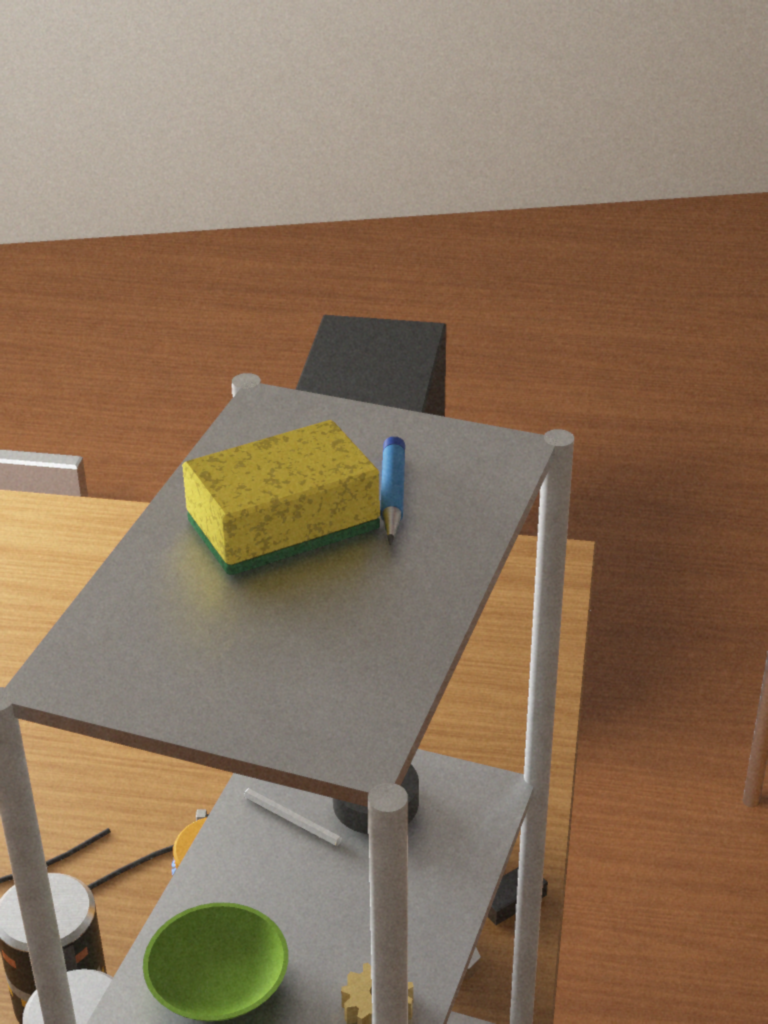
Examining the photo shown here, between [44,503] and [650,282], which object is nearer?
[44,503]

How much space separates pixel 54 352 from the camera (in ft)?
12.833

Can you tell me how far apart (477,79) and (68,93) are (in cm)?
104.1

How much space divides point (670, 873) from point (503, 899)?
1.336 m

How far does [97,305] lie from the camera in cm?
409.2

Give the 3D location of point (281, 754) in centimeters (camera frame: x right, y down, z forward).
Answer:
(-4.5, 10.7, 73.2)

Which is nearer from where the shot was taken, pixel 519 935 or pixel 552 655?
pixel 552 655

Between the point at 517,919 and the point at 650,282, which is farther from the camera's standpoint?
the point at 650,282

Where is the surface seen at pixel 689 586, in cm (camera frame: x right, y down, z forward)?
(58.7, 14.3, 318.3)

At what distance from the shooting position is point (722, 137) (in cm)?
446.1

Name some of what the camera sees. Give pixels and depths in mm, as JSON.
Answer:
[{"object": "sponge", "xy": [281, 496], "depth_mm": 826}, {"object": "bowl", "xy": [215, 961], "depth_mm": 969}]

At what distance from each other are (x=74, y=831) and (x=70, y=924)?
0.226 meters

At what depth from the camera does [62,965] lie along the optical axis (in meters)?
0.872

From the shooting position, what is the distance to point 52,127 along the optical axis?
4196mm

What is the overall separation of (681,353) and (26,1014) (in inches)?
117.35

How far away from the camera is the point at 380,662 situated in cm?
78.1

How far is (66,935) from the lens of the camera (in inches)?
47.33

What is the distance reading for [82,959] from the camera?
122.1 cm
